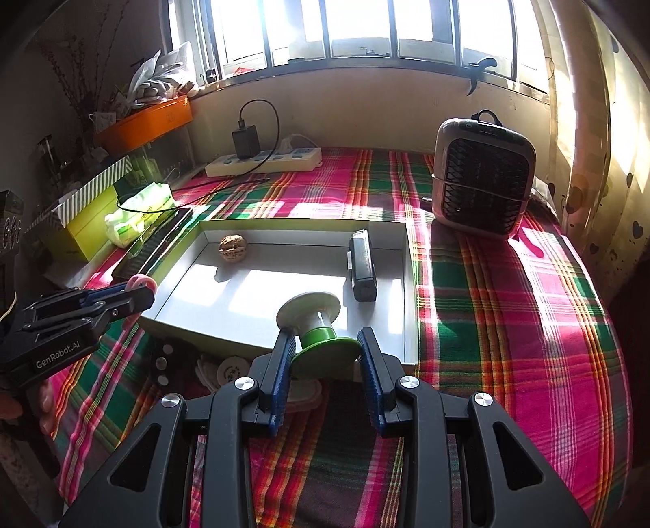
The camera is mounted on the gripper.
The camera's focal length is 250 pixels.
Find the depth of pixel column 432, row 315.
0.196 m

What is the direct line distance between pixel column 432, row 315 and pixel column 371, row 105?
0.469 m

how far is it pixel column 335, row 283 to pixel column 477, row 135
0.212 m

